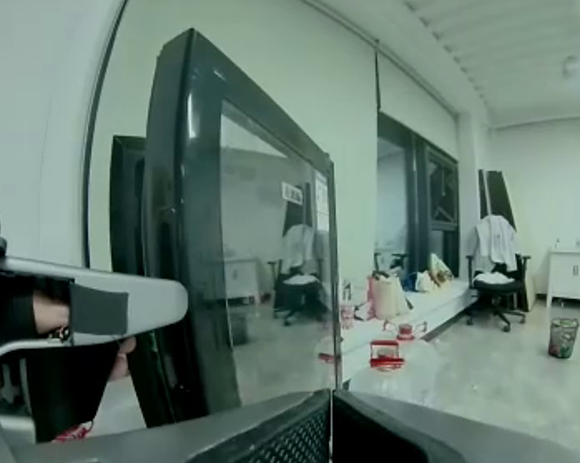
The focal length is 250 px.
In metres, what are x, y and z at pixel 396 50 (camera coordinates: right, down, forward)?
(0.864, -1.655, 1.909)

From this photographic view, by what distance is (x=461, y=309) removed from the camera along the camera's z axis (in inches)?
84.43

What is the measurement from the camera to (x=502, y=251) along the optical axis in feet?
7.025

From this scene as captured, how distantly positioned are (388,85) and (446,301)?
6.426ft

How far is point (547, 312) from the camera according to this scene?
188.1 cm

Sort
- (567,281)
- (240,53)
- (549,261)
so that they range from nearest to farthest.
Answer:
(240,53), (567,281), (549,261)

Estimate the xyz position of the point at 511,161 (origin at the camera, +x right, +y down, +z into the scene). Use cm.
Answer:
(314.7, -116.7, 281.2)

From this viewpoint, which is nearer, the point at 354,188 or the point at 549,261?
the point at 354,188

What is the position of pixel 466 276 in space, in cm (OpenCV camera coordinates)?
(215.0, 50.1, 256.4)

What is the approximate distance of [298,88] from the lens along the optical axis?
140.2 cm

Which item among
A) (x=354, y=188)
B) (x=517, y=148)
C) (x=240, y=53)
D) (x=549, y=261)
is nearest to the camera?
(x=240, y=53)

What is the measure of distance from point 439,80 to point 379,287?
2354 mm

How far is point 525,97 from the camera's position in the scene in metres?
2.328

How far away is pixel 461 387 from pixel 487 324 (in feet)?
4.128

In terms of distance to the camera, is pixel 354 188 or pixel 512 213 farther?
pixel 512 213

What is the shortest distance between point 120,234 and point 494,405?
5.529 ft

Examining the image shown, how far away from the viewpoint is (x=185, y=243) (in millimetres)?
173

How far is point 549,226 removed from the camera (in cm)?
230.9

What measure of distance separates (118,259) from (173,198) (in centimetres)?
22.5

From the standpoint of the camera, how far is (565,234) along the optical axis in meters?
2.116

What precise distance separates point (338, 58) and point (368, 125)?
20.25 inches

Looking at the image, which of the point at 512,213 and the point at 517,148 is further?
the point at 517,148

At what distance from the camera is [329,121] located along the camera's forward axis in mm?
1536
